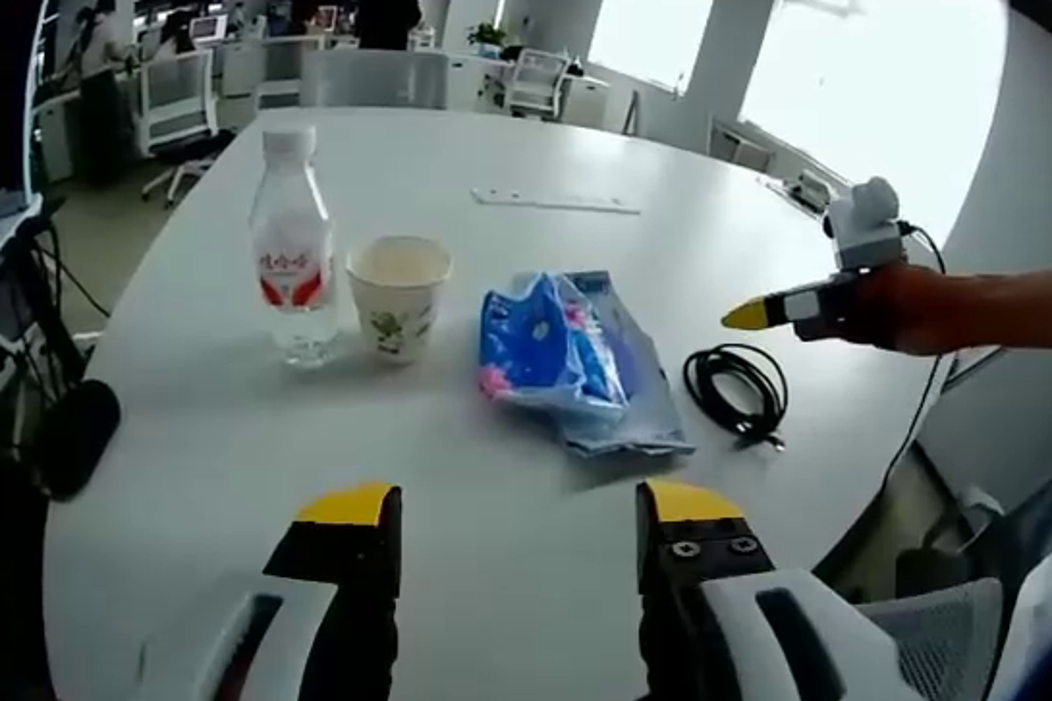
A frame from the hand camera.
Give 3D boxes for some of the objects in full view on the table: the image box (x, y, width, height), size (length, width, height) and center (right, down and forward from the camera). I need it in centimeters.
- blue plastic package: [479, 274, 150, 147], [16.1, 10.8, 4.9], [1.8, -1.1, 32.8] cm

